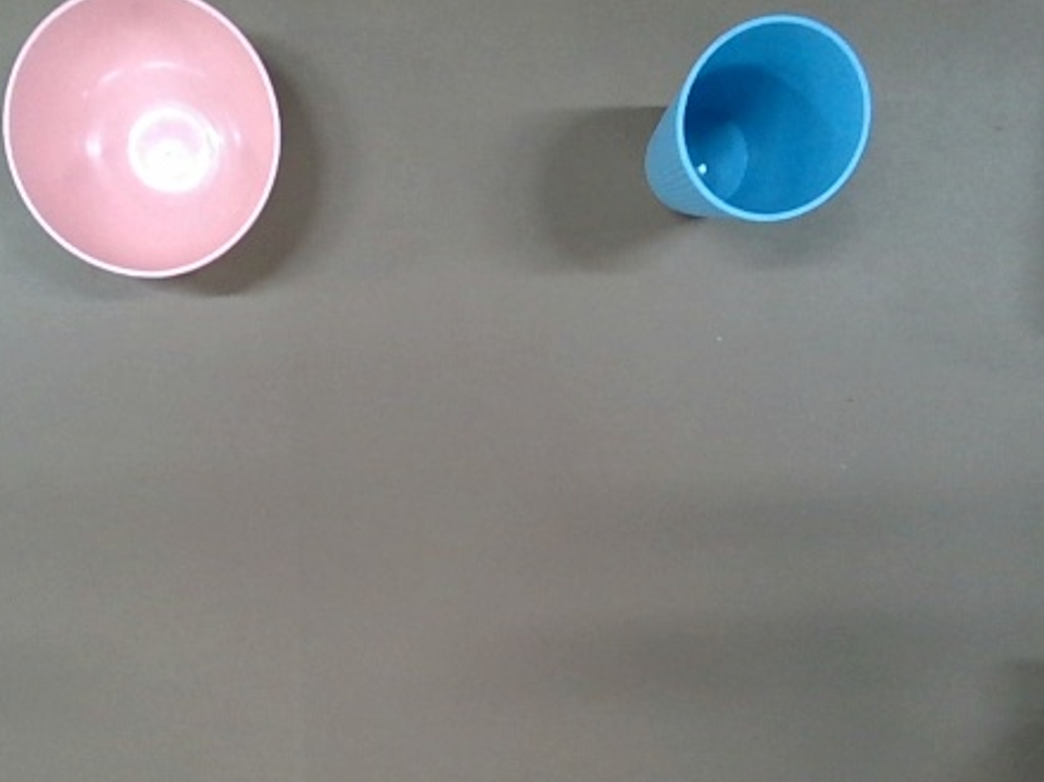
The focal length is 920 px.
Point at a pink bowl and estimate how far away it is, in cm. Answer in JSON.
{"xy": [141, 131], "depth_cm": 49.1}
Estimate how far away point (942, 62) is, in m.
0.485
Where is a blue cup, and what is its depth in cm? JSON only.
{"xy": [759, 136], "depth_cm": 47.4}
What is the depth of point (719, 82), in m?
0.450
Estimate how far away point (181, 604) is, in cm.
55.2
